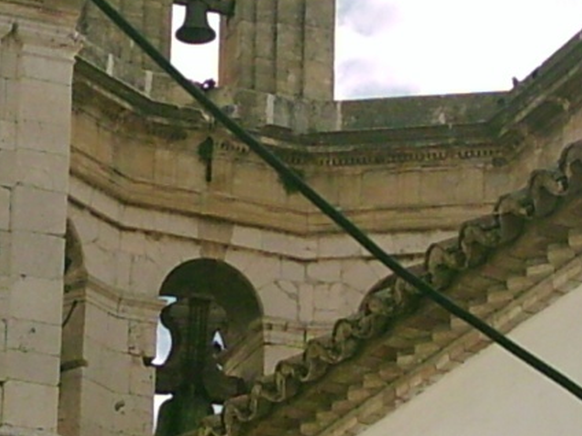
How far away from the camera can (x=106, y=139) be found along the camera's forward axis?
741 inches

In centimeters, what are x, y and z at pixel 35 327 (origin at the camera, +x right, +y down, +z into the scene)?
(-136, 58, 1728)

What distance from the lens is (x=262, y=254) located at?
764 inches

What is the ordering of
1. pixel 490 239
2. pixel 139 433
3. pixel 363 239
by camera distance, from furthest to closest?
pixel 139 433
pixel 490 239
pixel 363 239

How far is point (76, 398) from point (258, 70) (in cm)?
260

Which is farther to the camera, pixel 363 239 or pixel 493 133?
pixel 493 133

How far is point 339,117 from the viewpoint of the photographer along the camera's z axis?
19633 millimetres

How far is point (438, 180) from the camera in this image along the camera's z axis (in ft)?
63.7

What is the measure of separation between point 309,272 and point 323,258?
0.41ft

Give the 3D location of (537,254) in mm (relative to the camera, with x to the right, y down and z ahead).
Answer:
(859, 127, 11396)

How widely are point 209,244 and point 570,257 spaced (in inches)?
320

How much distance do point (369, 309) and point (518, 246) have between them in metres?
0.96

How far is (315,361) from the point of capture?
12.6 m

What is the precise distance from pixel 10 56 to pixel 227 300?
2.54m

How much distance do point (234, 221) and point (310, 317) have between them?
2.39 feet

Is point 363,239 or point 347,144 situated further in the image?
point 347,144

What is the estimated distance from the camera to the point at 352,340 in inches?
485

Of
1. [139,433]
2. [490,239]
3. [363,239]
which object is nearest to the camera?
[363,239]

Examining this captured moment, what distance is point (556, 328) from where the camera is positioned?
11331 millimetres

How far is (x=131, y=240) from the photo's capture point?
18955mm

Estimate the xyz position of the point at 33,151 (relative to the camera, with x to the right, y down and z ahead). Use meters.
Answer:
(-1.39, -0.36, 17.61)

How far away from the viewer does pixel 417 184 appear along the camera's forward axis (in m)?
19.4
